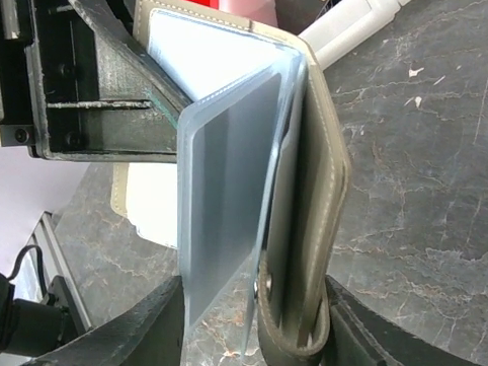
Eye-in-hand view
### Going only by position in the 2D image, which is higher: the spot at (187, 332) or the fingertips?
the fingertips

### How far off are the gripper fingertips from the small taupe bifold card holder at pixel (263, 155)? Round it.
4 cm

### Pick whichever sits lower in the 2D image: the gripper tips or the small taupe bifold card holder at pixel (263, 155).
the gripper tips

